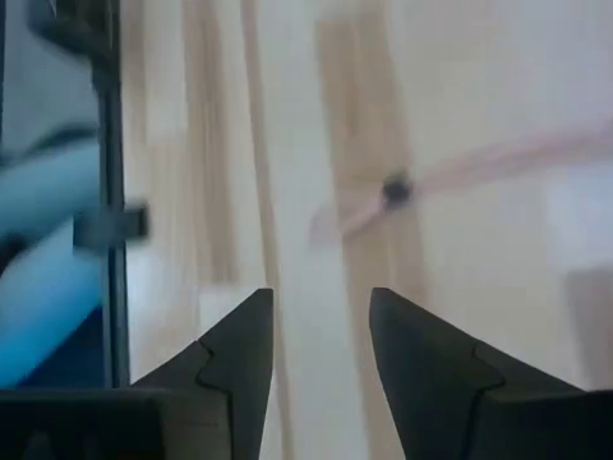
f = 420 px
Operator: pixel (x=319, y=277) or pixel (x=516, y=322) nearer to camera
Robot: pixel (x=516, y=322)
Operator: In terms of distance from the camera, does pixel (x=70, y=96) exceed pixel (x=285, y=139)? Reply YES or NO.
Robot: YES
Operator: Which of pixel (x=448, y=252) and pixel (x=289, y=100) is the camera farther from?
Robot: pixel (x=289, y=100)
Operator: How far is pixel (x=70, y=96) away from pixel (x=141, y=337) in inches?
Robot: about 59.2in
Operator: how far away is pixel (x=141, y=337) from the camera in this shot
I need it in inches.
Robot: about 9.6in
